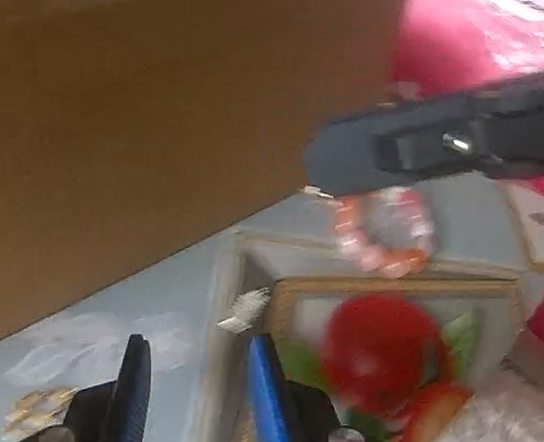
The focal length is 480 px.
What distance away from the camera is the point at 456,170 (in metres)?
0.107

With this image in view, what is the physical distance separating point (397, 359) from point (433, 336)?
0.064 feet

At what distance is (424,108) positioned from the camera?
0.107 m

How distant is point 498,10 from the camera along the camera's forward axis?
40.1 centimetres

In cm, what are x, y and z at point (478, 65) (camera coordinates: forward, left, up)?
(32.1, -15.9, 11.5)

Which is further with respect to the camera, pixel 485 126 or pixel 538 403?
pixel 538 403

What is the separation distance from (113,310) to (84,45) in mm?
89

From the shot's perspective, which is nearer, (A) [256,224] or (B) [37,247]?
(B) [37,247]

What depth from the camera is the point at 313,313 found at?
16.1 cm

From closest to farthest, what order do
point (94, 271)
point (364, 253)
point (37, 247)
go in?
1. point (37, 247)
2. point (94, 271)
3. point (364, 253)

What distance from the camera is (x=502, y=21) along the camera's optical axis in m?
0.373

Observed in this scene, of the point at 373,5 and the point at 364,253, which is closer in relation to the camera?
the point at 373,5

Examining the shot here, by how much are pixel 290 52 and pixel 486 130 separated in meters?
0.073

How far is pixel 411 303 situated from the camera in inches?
6.70

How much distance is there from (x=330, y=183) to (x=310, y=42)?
5.4 centimetres

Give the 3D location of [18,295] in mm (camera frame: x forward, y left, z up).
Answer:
(125, 75, -22)

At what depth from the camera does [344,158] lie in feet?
0.389

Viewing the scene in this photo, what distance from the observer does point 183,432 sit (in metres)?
0.123

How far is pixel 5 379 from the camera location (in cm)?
12.2

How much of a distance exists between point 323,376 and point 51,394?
3.31 inches

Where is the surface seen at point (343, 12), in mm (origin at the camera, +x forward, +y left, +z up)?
(150, -26, 70)

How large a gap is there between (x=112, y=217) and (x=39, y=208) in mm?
26

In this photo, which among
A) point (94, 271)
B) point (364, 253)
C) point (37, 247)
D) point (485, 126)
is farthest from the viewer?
point (364, 253)
